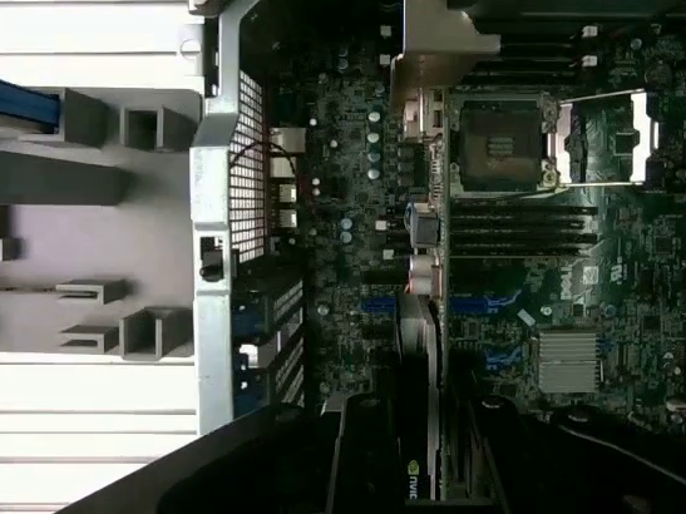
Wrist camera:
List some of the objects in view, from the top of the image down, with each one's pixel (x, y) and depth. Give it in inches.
- blue plastic part: [383, 305]; 14.1 in
- blue plastic part: [458, 305]; 14.2 in
- blue plastic part: [247, 322]; 9.9 in
- silver heatsink: [568, 359]; 14.1 in
- blue plastic part: [494, 360]; 14.3 in
- blue plastic part: [240, 361]; 10.1 in
- blue plastic part: [245, 404]; 9.7 in

